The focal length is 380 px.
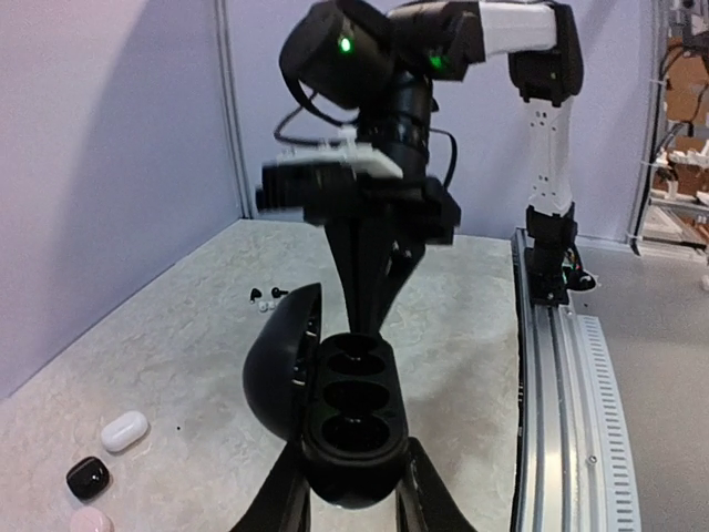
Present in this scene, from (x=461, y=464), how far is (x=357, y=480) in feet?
1.095

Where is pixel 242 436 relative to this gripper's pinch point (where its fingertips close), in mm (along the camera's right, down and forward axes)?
(-125, 146, 293)

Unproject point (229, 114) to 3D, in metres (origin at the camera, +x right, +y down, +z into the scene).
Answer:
(-0.327, -0.393, 0.927)

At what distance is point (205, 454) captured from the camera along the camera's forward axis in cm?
36.0

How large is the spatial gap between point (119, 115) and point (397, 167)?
658mm

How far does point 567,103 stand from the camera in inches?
16.58

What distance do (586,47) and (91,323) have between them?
1.131 m

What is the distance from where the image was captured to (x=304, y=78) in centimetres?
22.1

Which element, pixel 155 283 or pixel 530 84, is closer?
pixel 530 84

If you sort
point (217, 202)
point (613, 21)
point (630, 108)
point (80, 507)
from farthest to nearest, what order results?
1. point (217, 202)
2. point (630, 108)
3. point (613, 21)
4. point (80, 507)

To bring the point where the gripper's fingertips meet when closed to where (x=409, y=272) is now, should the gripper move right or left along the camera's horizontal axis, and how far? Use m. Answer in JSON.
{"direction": "right", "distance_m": 0.041}

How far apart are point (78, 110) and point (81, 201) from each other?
167 millimetres

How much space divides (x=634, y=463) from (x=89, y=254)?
88.2cm

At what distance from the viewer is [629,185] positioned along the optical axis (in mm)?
678

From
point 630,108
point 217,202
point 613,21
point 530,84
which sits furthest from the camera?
point 217,202

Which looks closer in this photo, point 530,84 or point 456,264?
point 530,84

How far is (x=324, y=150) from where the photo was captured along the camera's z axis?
179 mm

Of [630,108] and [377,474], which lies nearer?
[377,474]

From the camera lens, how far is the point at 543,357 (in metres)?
0.461

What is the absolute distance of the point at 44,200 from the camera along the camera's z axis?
48.6 cm

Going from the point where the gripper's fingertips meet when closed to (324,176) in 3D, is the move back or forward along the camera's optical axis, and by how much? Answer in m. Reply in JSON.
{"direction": "forward", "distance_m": 0.082}

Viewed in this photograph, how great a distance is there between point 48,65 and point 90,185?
23.8 cm

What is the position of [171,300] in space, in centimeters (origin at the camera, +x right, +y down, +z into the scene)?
(-33.9, 7.5, 65.2)

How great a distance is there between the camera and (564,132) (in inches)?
17.98

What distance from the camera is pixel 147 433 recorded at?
0.382 metres

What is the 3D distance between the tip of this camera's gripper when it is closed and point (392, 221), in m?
0.157

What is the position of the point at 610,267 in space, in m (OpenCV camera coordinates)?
(0.532, 0.013, 0.650)
